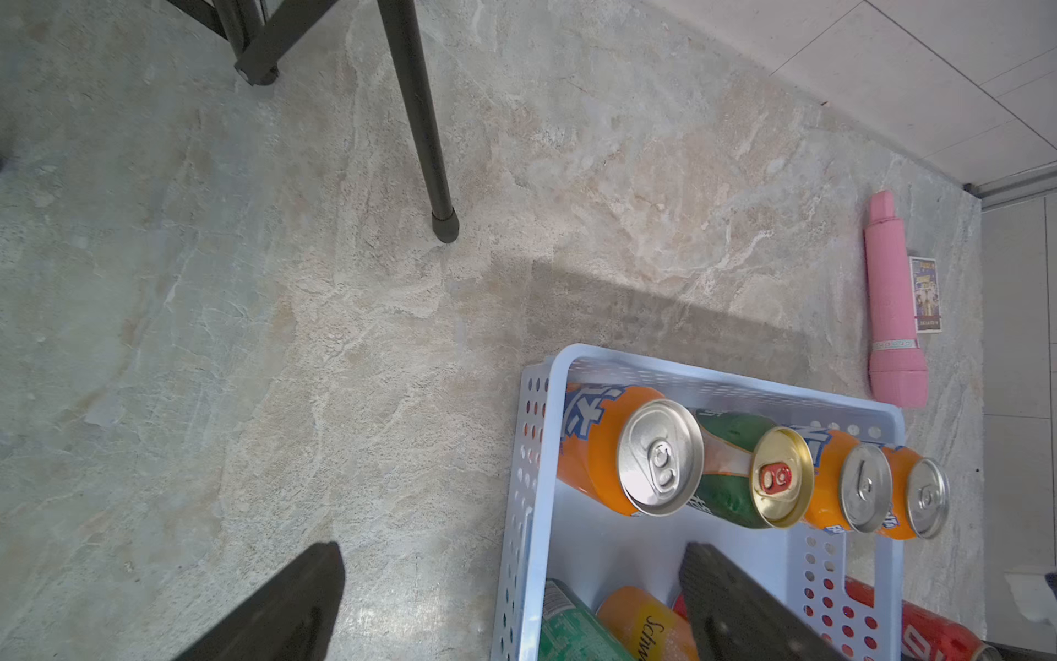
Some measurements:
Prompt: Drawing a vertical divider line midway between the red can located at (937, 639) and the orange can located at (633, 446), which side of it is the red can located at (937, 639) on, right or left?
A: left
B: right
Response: B: right

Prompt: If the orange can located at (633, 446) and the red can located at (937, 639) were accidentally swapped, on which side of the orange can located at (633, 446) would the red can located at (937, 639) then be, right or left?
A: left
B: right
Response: A: left

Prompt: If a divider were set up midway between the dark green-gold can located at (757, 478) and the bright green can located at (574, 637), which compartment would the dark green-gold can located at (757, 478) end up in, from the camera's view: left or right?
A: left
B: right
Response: B: right

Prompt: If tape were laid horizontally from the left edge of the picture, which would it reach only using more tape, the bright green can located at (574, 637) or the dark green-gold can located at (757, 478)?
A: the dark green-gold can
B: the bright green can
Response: A: the dark green-gold can

